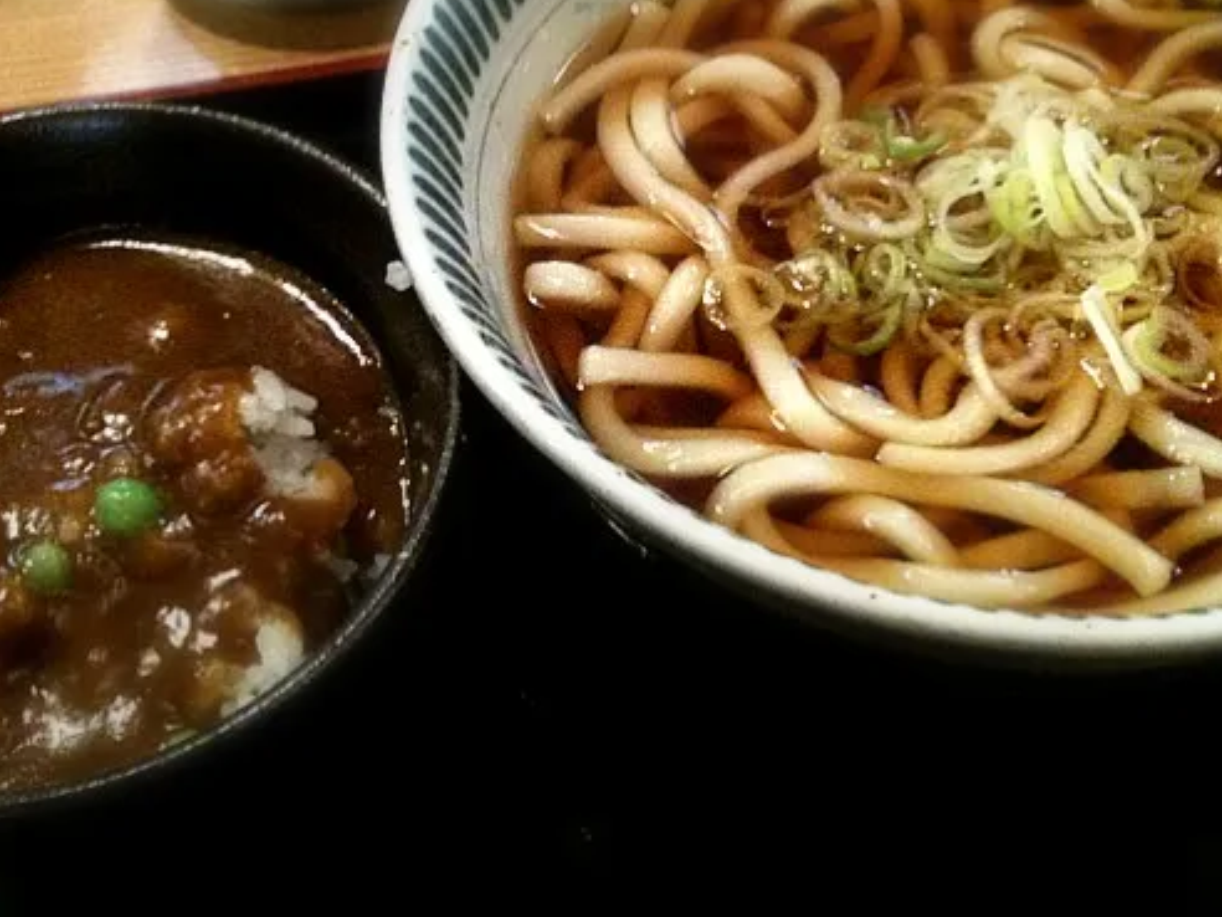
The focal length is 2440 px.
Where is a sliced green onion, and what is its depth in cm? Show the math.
Location: (1166, 364)
Endpoints: (1138, 321), (1210, 391)
Size in pixels = sqrt((1210 - 1138)^2 + (391 - 321)^2) = 100 px
True size ≈ 1.8 cm
Distance from the camera = focal length * true size / size in pixels = 2440 * 1.8 / 100 = 43.9 cm
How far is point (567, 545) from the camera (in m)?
0.450
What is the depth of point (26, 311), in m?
0.453
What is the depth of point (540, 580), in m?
0.446
